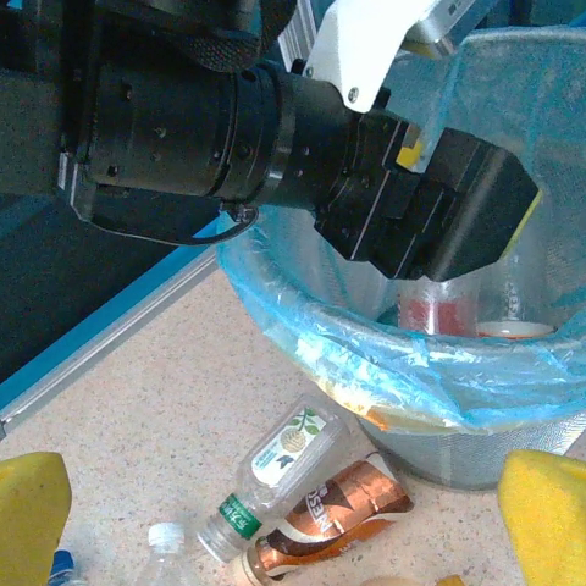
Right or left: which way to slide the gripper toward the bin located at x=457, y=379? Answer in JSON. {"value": "right"}
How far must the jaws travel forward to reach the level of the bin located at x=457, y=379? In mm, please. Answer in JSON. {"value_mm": 104}
